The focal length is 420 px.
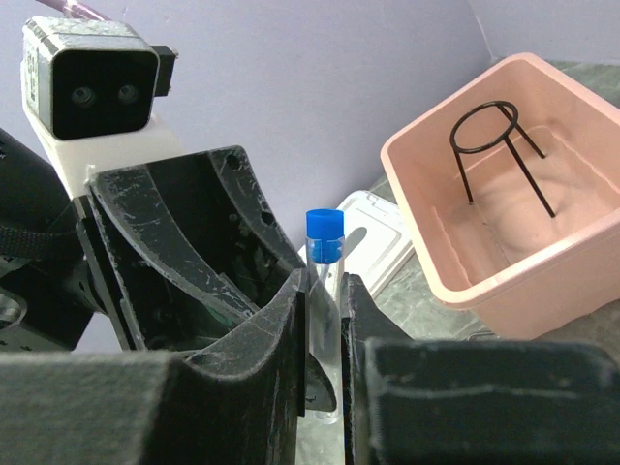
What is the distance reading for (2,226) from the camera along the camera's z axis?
21.2 cm

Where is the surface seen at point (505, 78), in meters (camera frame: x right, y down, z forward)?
(0.239, -0.188, 0.492)

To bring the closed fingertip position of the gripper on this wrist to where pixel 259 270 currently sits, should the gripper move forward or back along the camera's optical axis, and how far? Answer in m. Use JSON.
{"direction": "forward", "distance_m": 0.037}

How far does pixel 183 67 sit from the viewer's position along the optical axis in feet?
2.017

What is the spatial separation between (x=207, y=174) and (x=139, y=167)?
0.029m

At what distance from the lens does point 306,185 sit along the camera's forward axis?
0.763 m

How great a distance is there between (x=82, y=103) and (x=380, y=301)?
0.478 metres

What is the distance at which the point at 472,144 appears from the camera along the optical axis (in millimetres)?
528

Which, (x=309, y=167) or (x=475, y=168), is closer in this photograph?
(x=475, y=168)

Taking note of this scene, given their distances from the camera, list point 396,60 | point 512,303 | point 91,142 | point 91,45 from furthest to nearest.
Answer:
point 396,60, point 512,303, point 91,142, point 91,45

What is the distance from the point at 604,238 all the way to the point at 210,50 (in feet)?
1.825

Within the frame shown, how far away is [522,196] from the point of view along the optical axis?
1.733 feet

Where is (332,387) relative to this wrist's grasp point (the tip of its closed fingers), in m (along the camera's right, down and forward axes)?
(0.001, 0.039, 0.004)

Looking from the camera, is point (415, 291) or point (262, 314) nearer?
point (262, 314)

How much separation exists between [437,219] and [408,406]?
550 millimetres

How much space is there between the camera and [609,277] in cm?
34.3

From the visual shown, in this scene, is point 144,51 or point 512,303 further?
point 512,303

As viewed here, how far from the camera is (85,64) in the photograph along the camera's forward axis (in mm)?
166

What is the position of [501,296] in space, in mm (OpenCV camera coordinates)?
(160, 54, 338)

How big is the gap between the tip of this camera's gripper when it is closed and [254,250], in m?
0.050

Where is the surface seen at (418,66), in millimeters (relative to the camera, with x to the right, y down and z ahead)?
(199, -302, 746)

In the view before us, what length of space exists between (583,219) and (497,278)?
0.217m

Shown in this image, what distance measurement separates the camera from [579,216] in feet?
1.504

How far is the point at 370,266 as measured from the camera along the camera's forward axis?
2.036 ft

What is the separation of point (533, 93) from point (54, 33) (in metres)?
0.496

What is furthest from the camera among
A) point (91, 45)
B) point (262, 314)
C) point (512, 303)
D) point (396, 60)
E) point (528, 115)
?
point (396, 60)

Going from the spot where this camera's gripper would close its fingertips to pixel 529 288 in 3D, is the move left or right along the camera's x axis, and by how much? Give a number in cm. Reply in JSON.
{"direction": "right", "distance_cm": 17.5}
